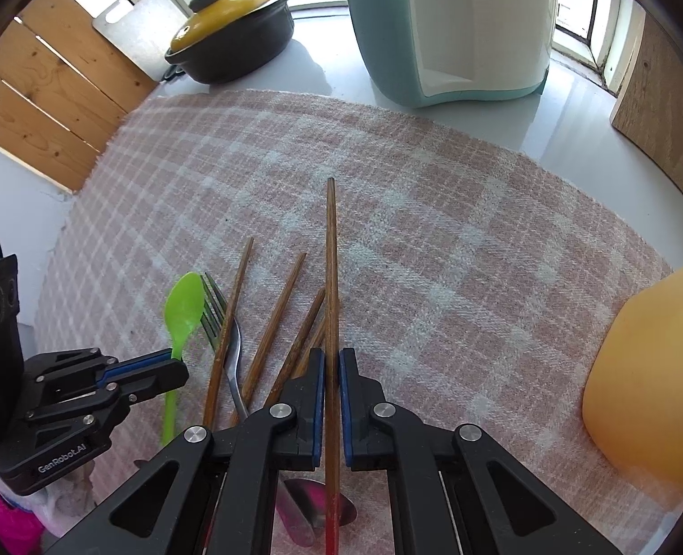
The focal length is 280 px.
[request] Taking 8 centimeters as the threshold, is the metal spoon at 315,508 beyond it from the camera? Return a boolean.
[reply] True
